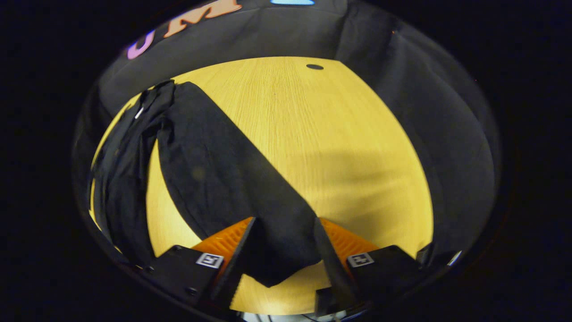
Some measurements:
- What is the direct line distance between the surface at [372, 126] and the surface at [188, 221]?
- 33.0 centimetres
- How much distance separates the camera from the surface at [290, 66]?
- 32.1 centimetres
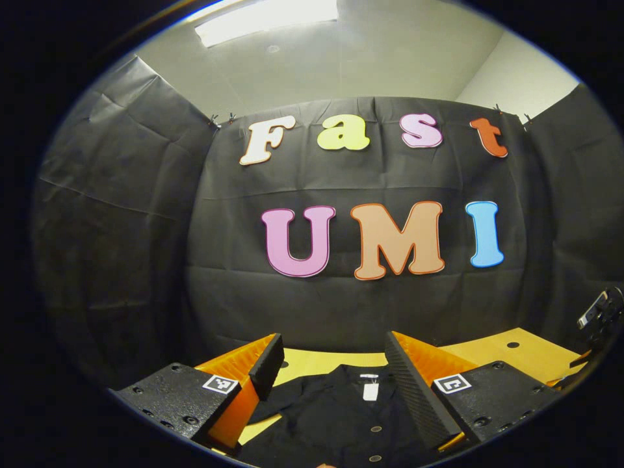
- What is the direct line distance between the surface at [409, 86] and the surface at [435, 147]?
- 170.0 centimetres
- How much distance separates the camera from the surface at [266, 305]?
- 78.1 centimetres
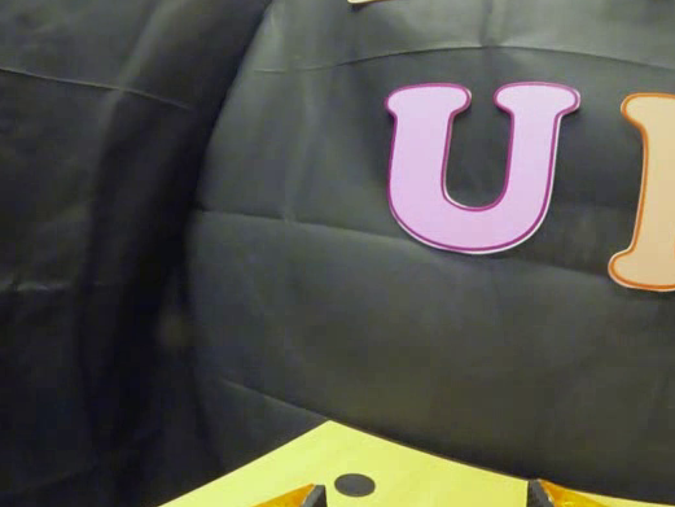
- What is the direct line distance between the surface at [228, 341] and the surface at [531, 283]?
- 59.4 centimetres
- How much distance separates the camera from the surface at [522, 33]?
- 55.8 centimetres
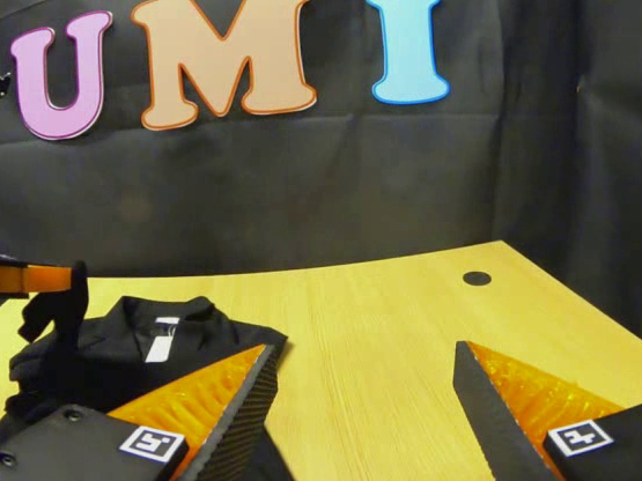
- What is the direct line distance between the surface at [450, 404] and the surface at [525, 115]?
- 74.8 centimetres
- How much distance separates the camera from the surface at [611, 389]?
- 31.6 centimetres
